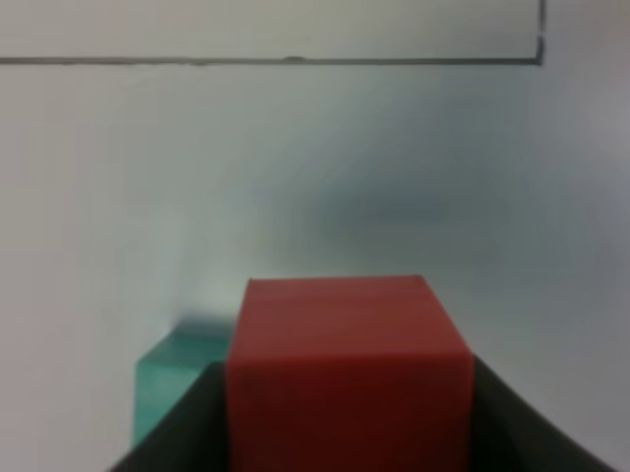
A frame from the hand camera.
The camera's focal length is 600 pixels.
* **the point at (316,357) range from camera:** 0.100 metres
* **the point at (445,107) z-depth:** 0.232 metres
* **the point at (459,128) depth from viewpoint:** 0.232 metres
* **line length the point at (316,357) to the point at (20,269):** 0.194 metres
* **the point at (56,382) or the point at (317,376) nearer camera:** the point at (317,376)
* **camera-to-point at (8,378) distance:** 0.255 metres
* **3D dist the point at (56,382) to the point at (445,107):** 0.195 metres
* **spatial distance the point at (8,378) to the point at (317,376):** 0.206 metres
